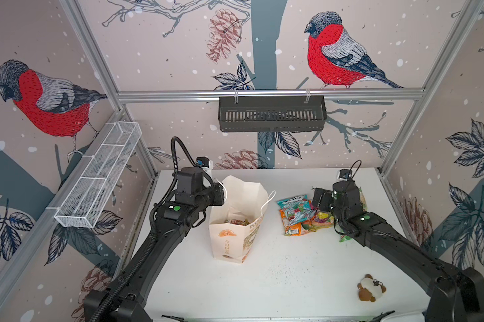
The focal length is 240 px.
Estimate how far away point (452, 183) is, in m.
0.820
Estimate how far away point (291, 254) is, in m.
0.943
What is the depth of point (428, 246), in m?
0.955
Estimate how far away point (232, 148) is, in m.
1.175
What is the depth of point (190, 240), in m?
0.984
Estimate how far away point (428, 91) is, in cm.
92.0
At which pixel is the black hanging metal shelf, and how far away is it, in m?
(240, 113), 0.958 m
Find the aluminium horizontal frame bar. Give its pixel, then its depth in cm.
(296, 92), 94.4 cm
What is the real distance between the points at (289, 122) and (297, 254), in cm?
56.5
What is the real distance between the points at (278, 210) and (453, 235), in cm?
62.3
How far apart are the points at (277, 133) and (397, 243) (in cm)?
73.6
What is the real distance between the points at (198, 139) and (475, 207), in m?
1.051
